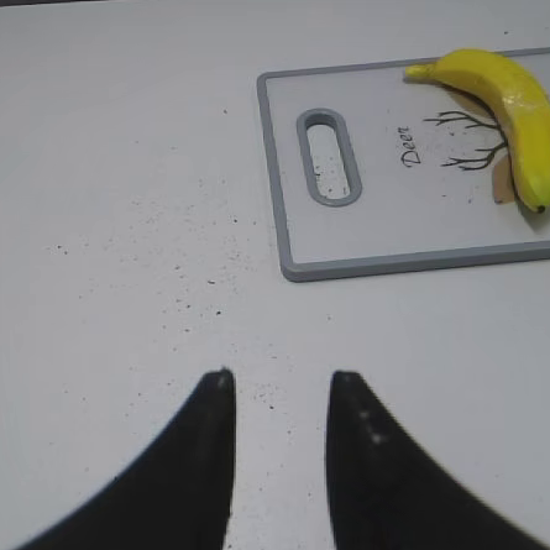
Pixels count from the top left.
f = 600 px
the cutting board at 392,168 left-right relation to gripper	right
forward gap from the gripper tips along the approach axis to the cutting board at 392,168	352mm
